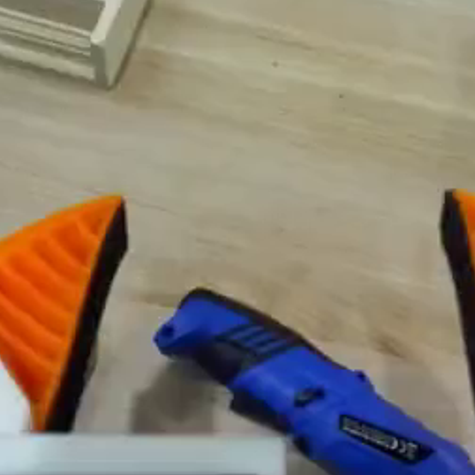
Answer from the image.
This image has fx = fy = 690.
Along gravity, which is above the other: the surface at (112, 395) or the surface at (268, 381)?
the surface at (268, 381)
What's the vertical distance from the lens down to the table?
41.6 centimeters
